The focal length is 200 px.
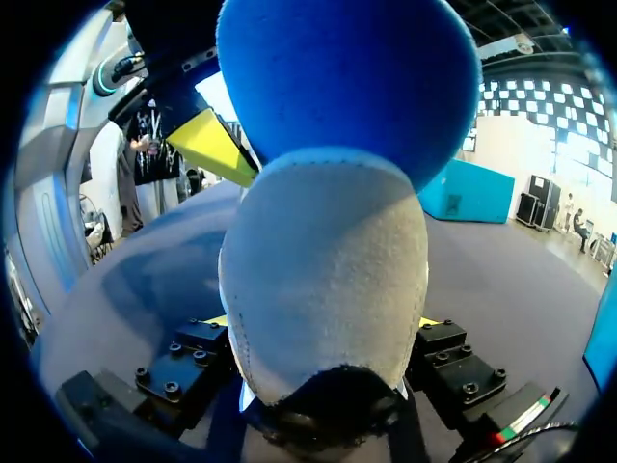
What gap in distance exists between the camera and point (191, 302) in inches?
6.02

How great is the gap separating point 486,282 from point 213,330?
0.921 ft

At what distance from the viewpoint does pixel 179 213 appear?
0.381 metres

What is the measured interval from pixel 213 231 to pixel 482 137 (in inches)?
246.22

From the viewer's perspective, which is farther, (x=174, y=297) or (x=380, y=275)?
(x=174, y=297)

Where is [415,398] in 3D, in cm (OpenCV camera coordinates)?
(5.8, 10.0, 8.5)

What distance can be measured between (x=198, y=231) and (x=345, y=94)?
1.113 ft

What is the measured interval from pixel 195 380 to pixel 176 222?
0.391 metres

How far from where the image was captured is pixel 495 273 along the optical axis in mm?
204

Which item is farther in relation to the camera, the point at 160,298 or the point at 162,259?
the point at 162,259

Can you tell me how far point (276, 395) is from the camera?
0.177 ft

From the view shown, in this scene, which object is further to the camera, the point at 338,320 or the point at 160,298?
the point at 160,298

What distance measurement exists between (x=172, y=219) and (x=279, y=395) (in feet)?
1.420

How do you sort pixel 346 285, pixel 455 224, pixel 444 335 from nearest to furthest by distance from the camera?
1. pixel 346 285
2. pixel 444 335
3. pixel 455 224

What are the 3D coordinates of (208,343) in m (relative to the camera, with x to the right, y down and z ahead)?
(-0.046, 0.043, 0.065)

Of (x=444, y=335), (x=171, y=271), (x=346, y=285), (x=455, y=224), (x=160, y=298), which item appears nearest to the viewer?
(x=346, y=285)

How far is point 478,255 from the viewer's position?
0.253m

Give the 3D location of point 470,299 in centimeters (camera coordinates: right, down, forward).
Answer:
(15.8, 6.6, 16.6)

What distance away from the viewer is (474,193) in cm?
37.1

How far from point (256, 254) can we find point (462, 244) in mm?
348

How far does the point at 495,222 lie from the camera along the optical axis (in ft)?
1.357

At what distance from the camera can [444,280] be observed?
0.200 meters

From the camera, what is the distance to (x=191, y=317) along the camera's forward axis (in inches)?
5.35
